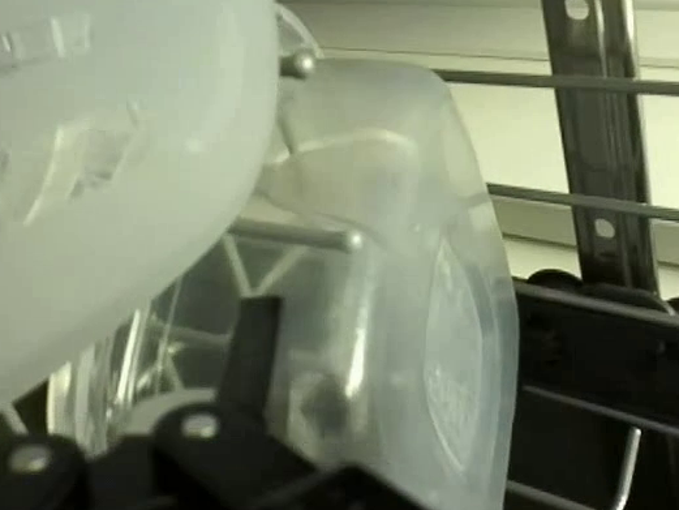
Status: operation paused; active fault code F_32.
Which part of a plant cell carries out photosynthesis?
The chloroplast
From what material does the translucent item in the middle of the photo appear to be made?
It appears to be made of plastic.
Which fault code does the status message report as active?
The active fault code is F_32.
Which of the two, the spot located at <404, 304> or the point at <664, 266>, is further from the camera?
point at <664, 266>
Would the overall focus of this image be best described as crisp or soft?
Soft
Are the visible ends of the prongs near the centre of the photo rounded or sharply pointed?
Rounded
